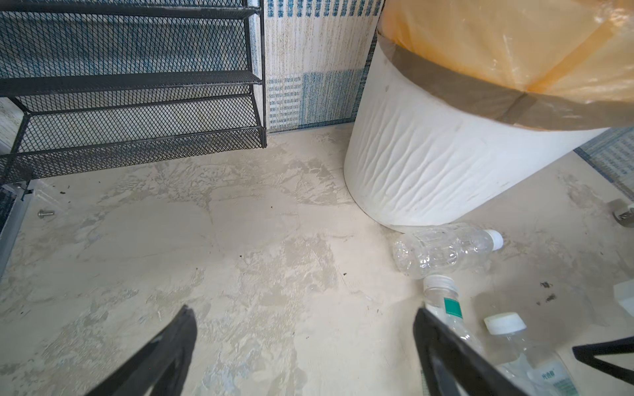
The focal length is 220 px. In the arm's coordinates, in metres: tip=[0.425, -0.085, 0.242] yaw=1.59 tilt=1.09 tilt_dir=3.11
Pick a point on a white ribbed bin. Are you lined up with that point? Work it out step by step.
White ribbed bin: pixel (432, 158)
Spot straight below the gripper: (286, 347)
Offset right in the picture ≈ 0.145 m
Offset up in the picture ≈ 0.149 m
Picture right, in the arm's axes = (cos(yaw), sin(yaw)) = (cos(1.59), sin(1.59)) = (-0.019, 1.000)
Picture up, in the arm's axes = (-sin(yaw), cos(yaw)) = (-1.000, -0.019)
Move = offset right · picture right + offset up · picture up = 0.145 · (-0.019, 1.000) + 0.149 · (-1.000, -0.019) = (-0.152, 0.142) m
New position = tip + move = (0.425, -0.085) + (-0.152, 0.142) = (0.273, 0.057) m
Distance to move = √((-0.152)² + 0.142²) = 0.208 m
Lined up (within 0.02 m)? 0.208 ≥ 0.02, so no
